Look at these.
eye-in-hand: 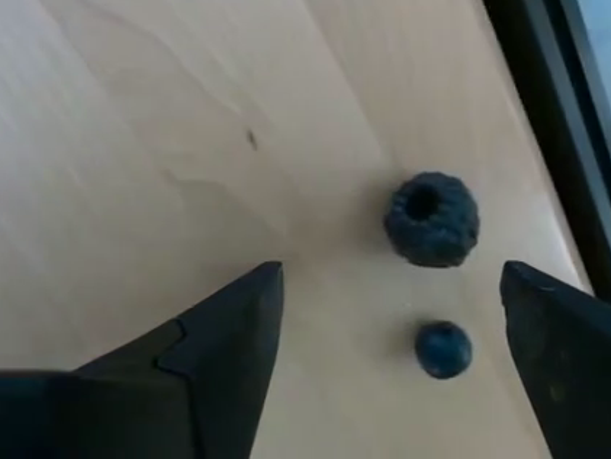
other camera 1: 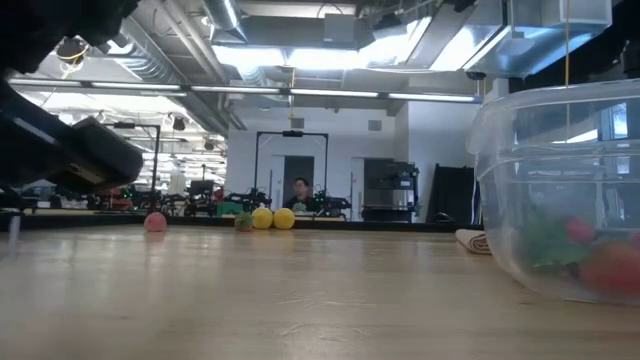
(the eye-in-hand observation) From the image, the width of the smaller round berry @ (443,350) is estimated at 15 millimetres.
